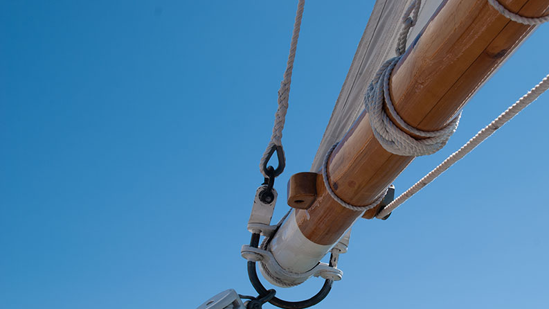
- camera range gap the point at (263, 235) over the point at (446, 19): 61 cm.
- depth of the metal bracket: 174 cm.
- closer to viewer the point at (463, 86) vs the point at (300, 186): The point at (463, 86).
